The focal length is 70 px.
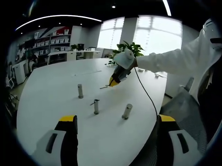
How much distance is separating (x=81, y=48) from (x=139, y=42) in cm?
272.8

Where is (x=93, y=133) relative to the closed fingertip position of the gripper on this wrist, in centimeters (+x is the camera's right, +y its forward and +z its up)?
(-7.2, 6.3, -9.3)

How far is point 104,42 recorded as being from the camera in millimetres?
3527

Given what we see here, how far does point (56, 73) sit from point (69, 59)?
242.0 centimetres

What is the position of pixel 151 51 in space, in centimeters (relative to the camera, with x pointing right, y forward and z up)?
(122.1, 213.0, 113.9)

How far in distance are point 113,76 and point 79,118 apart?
253 millimetres

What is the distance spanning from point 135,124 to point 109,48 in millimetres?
3740

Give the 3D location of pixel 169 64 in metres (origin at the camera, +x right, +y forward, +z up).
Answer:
(0.229, 0.242, 0.085)

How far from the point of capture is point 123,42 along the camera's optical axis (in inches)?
106.43

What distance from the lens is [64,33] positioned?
9.861 ft

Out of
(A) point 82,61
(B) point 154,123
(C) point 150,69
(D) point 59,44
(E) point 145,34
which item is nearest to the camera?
(B) point 154,123

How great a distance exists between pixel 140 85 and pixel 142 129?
0.38 metres

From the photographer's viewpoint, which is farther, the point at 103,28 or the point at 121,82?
the point at 103,28

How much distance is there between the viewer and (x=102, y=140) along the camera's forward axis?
0.17m

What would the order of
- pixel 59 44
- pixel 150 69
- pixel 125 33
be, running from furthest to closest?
1. pixel 59 44
2. pixel 125 33
3. pixel 150 69

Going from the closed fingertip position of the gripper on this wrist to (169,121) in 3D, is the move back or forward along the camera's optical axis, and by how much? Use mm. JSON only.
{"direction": "back", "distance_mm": 43}

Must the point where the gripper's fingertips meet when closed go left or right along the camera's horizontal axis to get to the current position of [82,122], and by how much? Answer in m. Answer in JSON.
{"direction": "left", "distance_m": 0.116}

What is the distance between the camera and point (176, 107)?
23.0cm

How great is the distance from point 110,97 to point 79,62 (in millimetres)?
801

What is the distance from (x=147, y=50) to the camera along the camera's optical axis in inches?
86.84

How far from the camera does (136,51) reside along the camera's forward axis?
83.6 cm

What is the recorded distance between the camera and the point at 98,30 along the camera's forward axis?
3.63m

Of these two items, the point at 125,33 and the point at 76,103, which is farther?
the point at 125,33

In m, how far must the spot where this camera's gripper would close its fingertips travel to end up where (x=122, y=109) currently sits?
0.19

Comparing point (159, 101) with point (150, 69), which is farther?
point (159, 101)

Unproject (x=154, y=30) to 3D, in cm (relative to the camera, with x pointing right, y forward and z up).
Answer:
(136.2, 178.3, 187.3)

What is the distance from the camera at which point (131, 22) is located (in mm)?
2159
